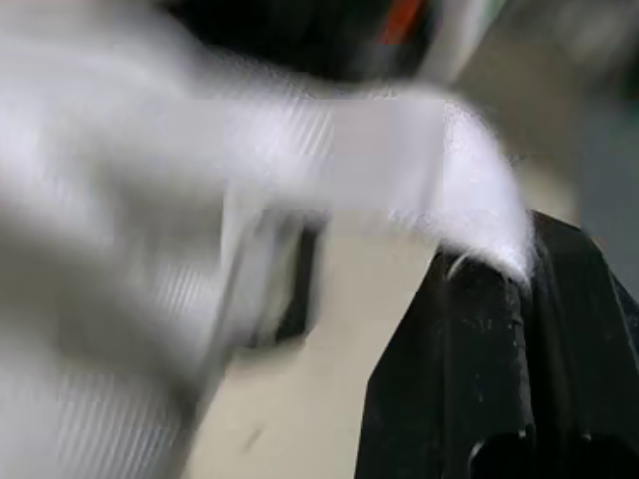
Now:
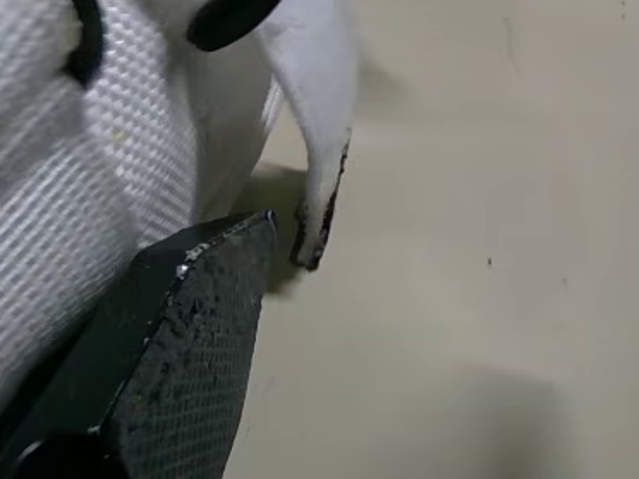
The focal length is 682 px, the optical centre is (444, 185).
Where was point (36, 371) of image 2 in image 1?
on the gripper
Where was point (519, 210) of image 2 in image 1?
hidden
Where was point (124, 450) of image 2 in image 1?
on the gripper
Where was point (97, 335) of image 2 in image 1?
on the gripper
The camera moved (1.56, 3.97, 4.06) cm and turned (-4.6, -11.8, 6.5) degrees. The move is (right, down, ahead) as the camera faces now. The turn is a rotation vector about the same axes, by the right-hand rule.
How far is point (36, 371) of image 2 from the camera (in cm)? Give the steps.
Match in image 1: it moves with the camera, so can't triangulate
Depth by eye ≈ 6.1 cm
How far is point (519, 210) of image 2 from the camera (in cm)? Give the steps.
Match in image 1: hidden, so can't triangulate
Depth by eye ≈ 14.7 cm
